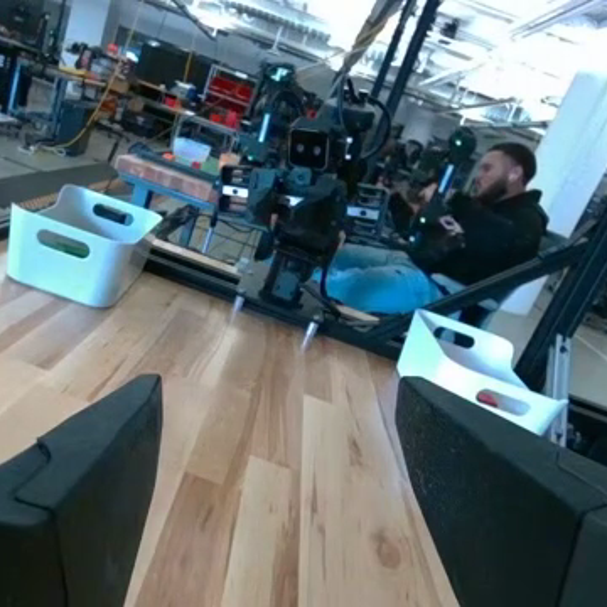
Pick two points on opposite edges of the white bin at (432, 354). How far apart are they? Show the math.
Real span ≈ 19.4 cm
Edges: (406, 337), (566, 405)
Span in the image = sqrt((566 - 406)^2 + (405 - 337)^2) = 174 px
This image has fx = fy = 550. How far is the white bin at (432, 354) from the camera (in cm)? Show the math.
Distance = focal length * real span / span in the image = 550 * 19.4 / 174 = 61.3 cm
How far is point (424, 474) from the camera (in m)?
0.094
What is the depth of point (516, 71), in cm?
421.7
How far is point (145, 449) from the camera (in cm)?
9.3
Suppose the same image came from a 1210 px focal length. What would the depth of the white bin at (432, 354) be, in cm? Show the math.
Distance = focal length * real span / span in the image = 1210 * 19.4 / 174 = 134.9 cm
